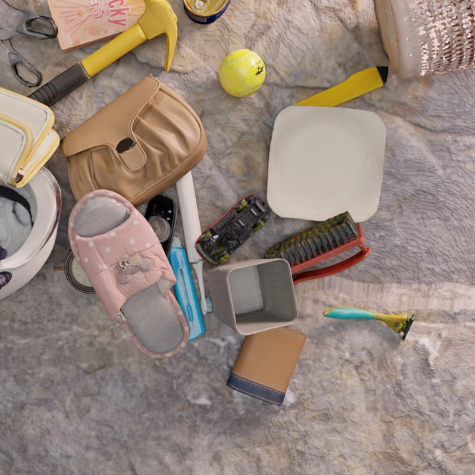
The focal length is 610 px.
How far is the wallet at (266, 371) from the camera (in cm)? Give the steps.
Opposite edges: (286, 327), (259, 399)
Actual size across the line of sight ≈ 11.5 cm
Size in the image = √((286 − 259)² + (399 − 327)²) = 77 px
Distance from the camera = focal length × actual size ÷ size in the image = 610 × 11.5 ÷ 77 = 91.1 cm
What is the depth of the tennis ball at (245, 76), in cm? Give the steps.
Opposite edges: (242, 48), (242, 97)
Actual size across the line of sight ≈ 6.9 cm
Size in the image = 97 − 48 = 49 px
Distance from the camera = focal length × actual size ÷ size in the image = 610 × 6.9 ÷ 49 = 85.9 cm
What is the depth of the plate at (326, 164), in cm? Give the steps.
Opposite edges: (267, 164), (384, 164)
Actual size across the line of sight ≈ 16.8 cm
Size in the image = 384 − 267 = 117 px
Distance from the camera = focal length × actual size ÷ size in the image = 610 × 16.8 ÷ 117 = 87.6 cm
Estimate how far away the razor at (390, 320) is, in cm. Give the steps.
Opposite edges: (323, 313), (411, 324)
Actual size across the line of sight ≈ 13.1 cm
Size in the image = √((411 − 323)² + (324 − 313)²) = 89 px
Distance from the camera = focal length × actual size ÷ size in the image = 610 × 13.1 ÷ 89 = 89.8 cm
